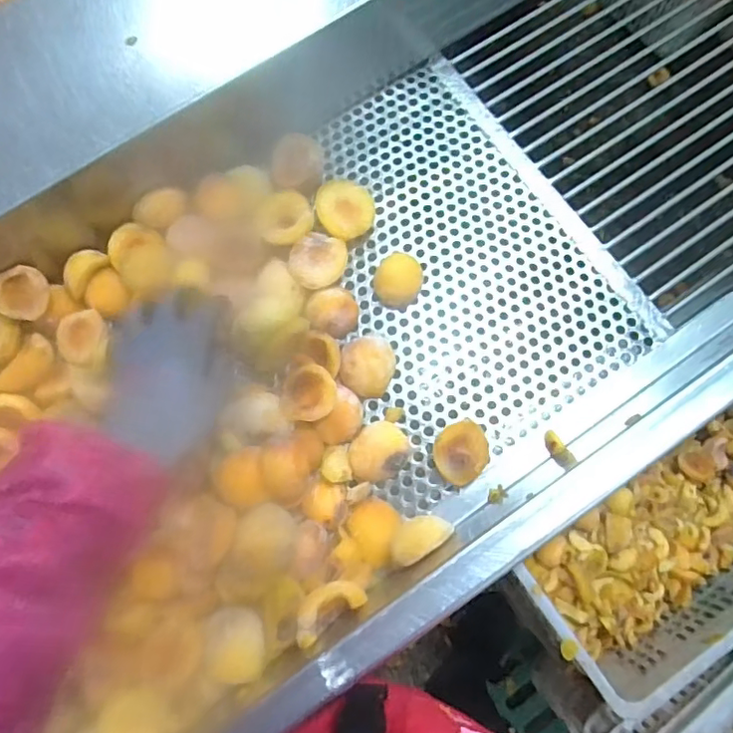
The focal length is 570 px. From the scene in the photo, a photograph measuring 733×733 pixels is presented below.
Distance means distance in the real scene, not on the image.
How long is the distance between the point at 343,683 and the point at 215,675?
13.5 cm

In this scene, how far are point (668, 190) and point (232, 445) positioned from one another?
548 millimetres

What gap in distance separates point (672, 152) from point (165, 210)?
22.42 inches

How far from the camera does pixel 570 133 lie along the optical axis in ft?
2.130

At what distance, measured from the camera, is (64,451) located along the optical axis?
367 mm

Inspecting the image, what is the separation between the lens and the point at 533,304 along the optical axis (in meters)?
0.596

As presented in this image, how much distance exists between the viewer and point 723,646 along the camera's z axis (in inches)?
29.53

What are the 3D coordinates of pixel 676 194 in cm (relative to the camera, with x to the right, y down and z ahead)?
(34.8, -19.3, 63.4)

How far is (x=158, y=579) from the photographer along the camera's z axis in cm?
51.0

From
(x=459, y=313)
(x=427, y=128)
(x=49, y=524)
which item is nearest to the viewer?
(x=49, y=524)

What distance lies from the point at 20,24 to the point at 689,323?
28.85 inches

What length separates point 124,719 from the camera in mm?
481

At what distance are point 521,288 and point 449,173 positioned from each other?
0.511 ft

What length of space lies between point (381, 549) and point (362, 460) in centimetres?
8.2

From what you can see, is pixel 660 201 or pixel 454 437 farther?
pixel 660 201

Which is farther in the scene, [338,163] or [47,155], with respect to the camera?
[338,163]

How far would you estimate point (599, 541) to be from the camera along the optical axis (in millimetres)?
891

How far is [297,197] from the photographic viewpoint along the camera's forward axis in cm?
58.5

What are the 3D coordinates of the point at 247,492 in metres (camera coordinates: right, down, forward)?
(-0.104, 0.110, 0.494)

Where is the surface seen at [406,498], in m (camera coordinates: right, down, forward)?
(0.039, 0.129, 0.551)

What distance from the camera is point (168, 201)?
599mm

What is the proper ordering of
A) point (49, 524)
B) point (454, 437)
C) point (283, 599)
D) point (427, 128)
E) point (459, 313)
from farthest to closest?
point (427, 128)
point (459, 313)
point (454, 437)
point (283, 599)
point (49, 524)

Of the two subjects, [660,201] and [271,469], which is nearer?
[271,469]
